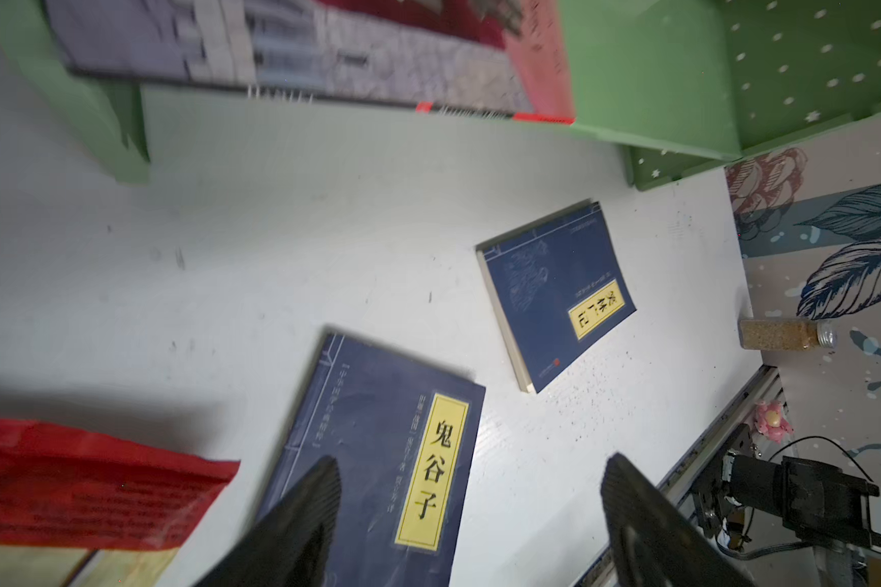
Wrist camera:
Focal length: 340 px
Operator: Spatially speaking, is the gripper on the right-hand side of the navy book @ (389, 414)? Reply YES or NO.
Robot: YES.
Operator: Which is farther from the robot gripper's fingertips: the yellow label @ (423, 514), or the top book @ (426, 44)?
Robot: The yellow label.
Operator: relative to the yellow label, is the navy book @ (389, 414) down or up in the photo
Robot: Up.
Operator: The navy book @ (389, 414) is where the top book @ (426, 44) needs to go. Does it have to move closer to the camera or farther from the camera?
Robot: Farther.
